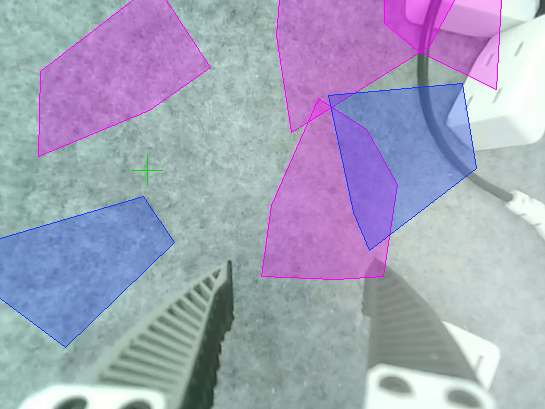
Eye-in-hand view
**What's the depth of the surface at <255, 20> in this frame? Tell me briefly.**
0.15 m.

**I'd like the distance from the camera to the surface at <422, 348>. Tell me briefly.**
Estimated at 0.08 m.

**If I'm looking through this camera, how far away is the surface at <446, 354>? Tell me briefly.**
About 0.08 m.

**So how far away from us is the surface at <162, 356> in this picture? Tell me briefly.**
Around 0.08 m.

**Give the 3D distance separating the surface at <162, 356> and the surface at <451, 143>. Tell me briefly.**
Close to 0.14 m.

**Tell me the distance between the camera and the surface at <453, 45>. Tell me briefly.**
Its depth is about 0.16 m.

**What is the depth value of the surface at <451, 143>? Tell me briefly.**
It's about 0.16 m away.

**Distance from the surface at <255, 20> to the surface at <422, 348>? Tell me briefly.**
I get 0.13 m.

